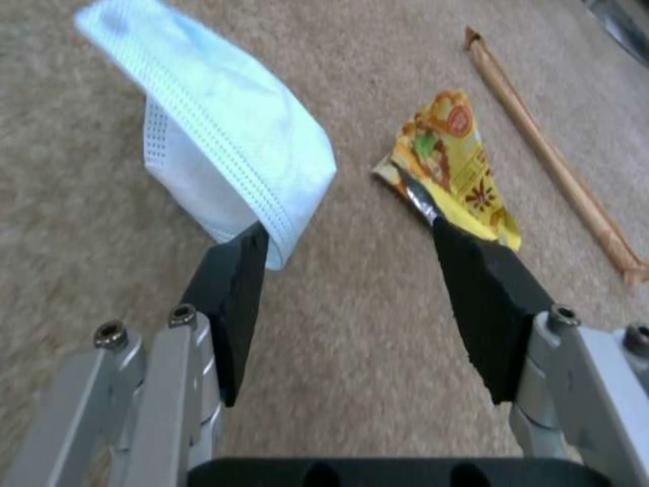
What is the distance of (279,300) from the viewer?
0.547 ft

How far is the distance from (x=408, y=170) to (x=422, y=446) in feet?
0.43

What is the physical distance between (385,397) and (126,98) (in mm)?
184

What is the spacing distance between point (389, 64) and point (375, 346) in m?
0.22

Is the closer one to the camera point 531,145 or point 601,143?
point 531,145

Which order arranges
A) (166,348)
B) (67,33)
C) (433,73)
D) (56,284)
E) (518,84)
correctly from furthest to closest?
(518,84) > (433,73) > (67,33) > (56,284) > (166,348)

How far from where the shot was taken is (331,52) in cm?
27.6

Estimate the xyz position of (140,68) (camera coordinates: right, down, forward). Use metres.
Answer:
(-0.066, -0.047, 0.117)

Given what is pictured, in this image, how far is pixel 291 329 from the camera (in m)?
0.16

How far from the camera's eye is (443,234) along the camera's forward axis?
0.410 ft

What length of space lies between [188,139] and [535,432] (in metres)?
0.14

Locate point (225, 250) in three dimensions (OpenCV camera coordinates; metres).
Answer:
(-0.031, 0.002, 0.104)

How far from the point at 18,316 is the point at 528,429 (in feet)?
0.56

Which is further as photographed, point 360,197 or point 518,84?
point 518,84

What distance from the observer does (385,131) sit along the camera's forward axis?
0.860ft

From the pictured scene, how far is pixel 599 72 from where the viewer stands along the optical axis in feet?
2.15

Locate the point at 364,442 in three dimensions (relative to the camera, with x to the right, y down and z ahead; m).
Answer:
(0.019, 0.070, 0.155)

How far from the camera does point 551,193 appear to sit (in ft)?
1.11

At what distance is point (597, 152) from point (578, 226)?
0.19m

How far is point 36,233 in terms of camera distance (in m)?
0.14

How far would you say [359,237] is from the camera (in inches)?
8.07

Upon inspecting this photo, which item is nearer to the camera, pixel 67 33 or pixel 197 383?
pixel 197 383

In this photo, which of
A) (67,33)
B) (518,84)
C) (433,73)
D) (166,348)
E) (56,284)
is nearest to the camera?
(166,348)
